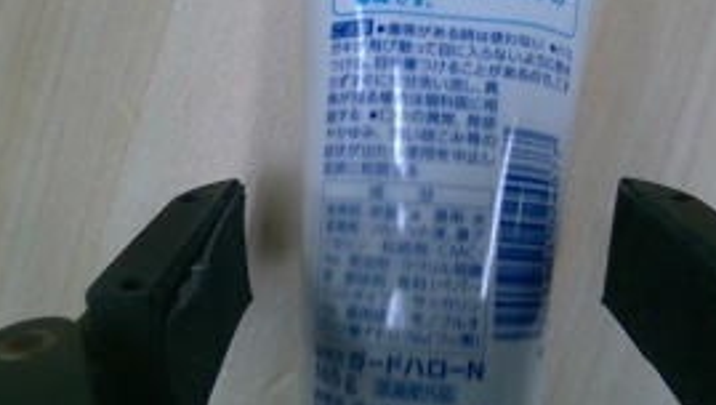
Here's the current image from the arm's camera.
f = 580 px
### farther from camera: the point at column 75, row 195 or the point at column 91, row 339?
The point at column 75, row 195.

### How far do you reckon the point at column 565, row 254 is from the point at column 262, row 185 in cm? No need to be exact.
7 centimeters.

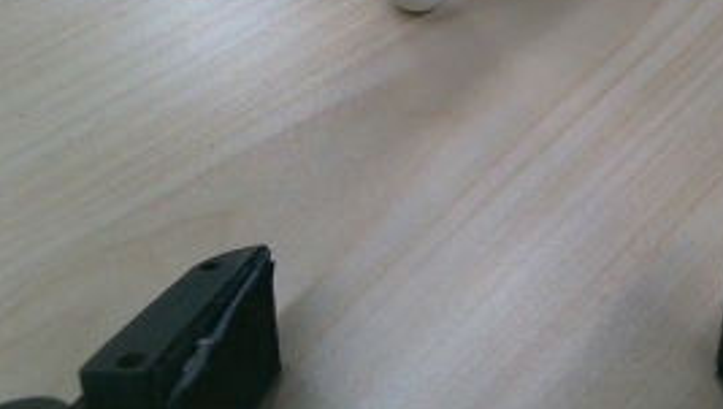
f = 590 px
### farther from camera: the point at column 139, row 106 or the point at column 591, row 190?
The point at column 139, row 106.

### How far do you reckon the point at column 591, row 190 is from the point at column 101, row 399 in cm? No need to be exact.
10 centimeters.

